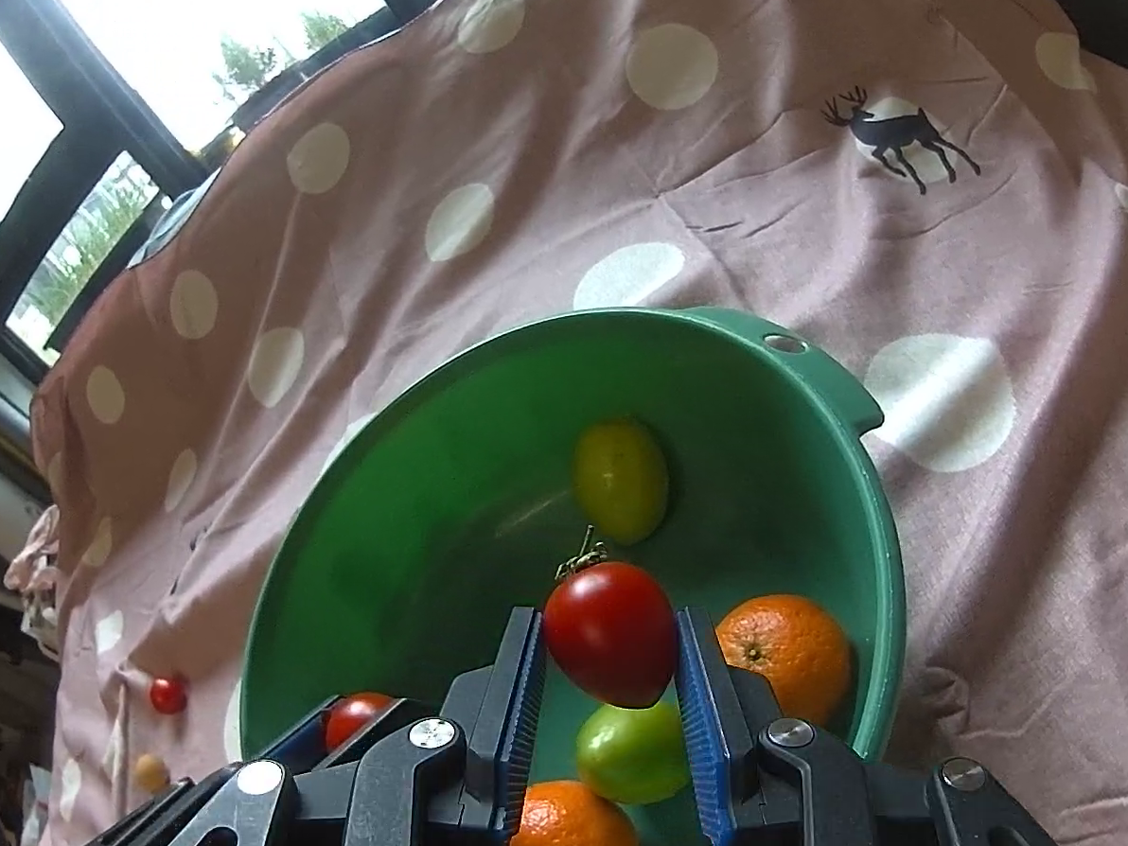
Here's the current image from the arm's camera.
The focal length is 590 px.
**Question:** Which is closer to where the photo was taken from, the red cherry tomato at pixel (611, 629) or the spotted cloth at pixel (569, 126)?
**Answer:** the red cherry tomato

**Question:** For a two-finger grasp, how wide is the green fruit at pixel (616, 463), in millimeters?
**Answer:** around 35 mm

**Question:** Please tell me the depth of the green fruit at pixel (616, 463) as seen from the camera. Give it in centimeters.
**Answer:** around 20.5 cm

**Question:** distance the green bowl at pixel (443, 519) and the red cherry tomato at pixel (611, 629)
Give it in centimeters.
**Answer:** around 14.9 cm

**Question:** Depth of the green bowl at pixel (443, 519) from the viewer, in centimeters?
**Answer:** around 23.7 cm

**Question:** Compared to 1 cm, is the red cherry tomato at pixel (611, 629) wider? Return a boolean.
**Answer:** true

